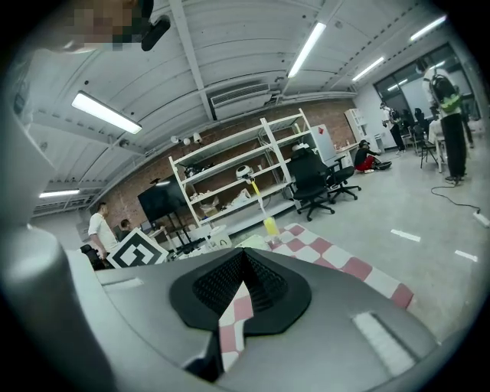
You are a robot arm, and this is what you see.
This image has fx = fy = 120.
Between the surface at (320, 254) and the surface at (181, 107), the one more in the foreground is the surface at (320, 254).
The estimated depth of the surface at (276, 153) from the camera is 6.9 feet.
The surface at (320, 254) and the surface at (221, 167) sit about 6.9 feet from each other.
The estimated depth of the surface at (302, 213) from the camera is 6.6 feet.
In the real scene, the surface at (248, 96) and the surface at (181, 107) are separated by 4.5 feet, point to point.
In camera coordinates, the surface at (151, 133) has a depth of 6.7 feet.
